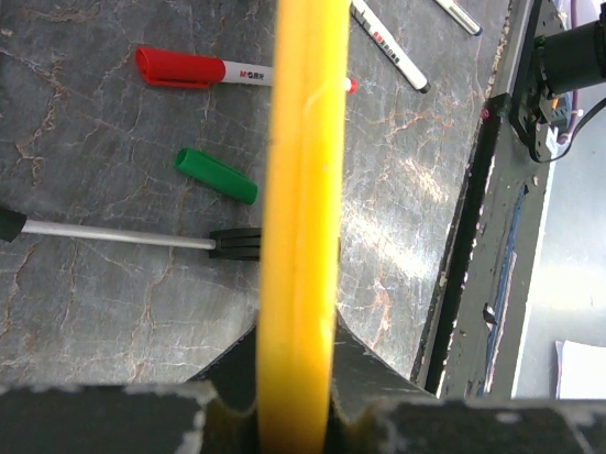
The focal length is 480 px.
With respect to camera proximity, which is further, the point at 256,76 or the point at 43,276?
the point at 256,76

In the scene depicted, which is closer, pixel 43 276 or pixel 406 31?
pixel 43 276

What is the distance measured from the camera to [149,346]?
20.5 centimetres

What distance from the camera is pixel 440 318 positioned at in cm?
37.2

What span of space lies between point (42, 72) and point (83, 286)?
8.4 cm

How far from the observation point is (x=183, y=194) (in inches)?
8.75

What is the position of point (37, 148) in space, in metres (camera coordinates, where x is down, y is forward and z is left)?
(-0.030, 0.182, 0.101)

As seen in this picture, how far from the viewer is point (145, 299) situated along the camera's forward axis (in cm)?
20.6

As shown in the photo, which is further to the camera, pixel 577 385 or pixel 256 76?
pixel 577 385

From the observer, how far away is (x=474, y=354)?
39.1cm

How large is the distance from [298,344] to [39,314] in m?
0.149

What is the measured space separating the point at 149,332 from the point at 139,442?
7.03 inches

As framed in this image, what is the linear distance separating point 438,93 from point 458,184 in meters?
0.075

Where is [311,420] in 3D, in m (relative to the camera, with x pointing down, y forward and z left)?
(0.028, 0.069, -0.001)

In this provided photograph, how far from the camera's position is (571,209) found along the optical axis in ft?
1.893

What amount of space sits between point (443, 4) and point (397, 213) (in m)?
0.189

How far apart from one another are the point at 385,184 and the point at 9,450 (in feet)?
1.001

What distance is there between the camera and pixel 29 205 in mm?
178

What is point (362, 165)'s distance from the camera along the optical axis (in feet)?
1.027

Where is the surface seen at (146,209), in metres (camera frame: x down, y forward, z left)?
(-0.008, 0.209, 0.068)

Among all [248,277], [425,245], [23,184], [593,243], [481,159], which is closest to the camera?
[23,184]

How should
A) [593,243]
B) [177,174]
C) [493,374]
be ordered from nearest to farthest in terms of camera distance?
1. [177,174]
2. [493,374]
3. [593,243]

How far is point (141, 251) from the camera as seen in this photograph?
0.676 ft
